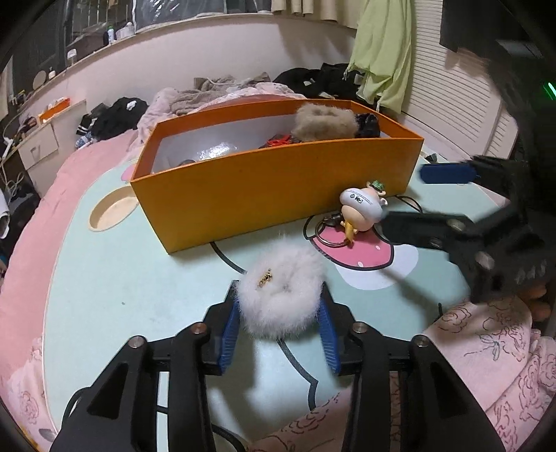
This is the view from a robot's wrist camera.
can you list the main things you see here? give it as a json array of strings ["black gripper fingers", "fluffy white object", "orange-brown open box", "small peach toy-like object with a metal ring", "pale green tabletop", "pink patterned fabric", "green cloth", "black cable"]
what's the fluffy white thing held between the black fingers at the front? it looks like a small fluffy pom-pom or soft toy with a little gold-coloured bit on it.
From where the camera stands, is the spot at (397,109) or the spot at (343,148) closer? The spot at (343,148)
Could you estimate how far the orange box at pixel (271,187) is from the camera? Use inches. Approx. 5.7 inches
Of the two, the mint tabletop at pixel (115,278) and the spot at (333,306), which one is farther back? The mint tabletop at pixel (115,278)
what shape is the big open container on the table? it's a rectangular box with an open top.
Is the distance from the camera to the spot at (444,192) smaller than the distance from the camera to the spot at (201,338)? No
